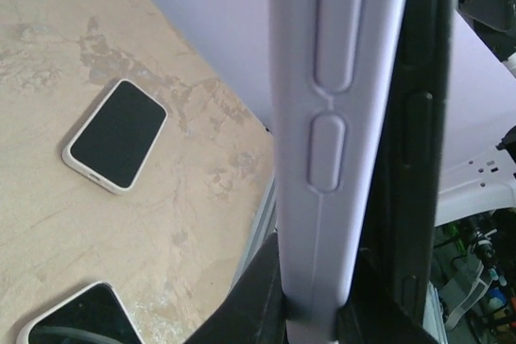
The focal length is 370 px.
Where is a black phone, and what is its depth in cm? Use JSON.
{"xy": [110, 148], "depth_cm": 39.5}
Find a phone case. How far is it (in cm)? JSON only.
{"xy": [70, 161], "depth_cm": 35.4}
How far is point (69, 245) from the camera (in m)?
0.32
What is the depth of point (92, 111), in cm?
41.4
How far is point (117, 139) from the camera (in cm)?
40.9
